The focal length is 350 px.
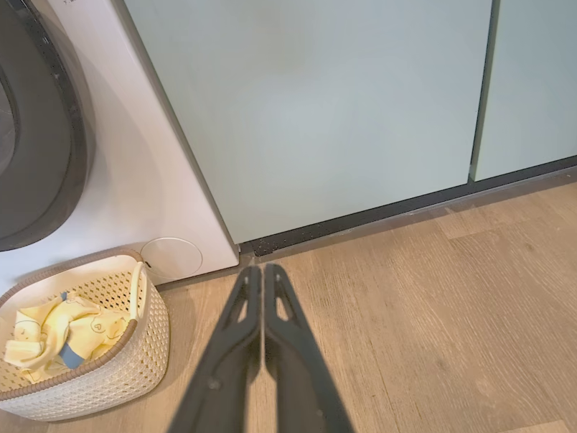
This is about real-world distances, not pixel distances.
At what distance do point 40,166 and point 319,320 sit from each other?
0.455m

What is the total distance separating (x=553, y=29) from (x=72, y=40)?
0.567 m

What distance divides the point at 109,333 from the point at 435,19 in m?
0.587

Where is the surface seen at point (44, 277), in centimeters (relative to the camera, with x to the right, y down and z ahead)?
(-42.4, 10.6, 57.5)

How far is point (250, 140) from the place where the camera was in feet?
1.589

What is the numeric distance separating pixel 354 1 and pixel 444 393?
1.565 feet

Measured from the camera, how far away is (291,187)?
0.547 meters

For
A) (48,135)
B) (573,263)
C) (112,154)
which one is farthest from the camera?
(573,263)

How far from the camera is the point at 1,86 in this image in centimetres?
40.7

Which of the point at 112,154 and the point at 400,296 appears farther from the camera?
the point at 400,296

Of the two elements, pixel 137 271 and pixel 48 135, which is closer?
pixel 48 135

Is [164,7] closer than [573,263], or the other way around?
[164,7]

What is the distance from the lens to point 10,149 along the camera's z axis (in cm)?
45.6

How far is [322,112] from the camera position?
0.475 metres

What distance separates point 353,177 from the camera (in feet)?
1.821

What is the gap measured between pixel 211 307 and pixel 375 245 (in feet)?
1.048

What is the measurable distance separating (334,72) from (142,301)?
0.405m

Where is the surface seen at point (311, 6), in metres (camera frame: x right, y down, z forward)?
(0.025, -0.228, 0.390)

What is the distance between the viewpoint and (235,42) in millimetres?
401

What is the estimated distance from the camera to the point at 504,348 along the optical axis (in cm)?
46.8

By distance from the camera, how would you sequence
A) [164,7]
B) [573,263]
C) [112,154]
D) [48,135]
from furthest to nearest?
[573,263] → [112,154] → [48,135] → [164,7]

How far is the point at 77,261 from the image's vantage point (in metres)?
0.579

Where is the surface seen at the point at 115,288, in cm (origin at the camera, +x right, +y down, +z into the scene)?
(-30.5, 12.7, 59.6)
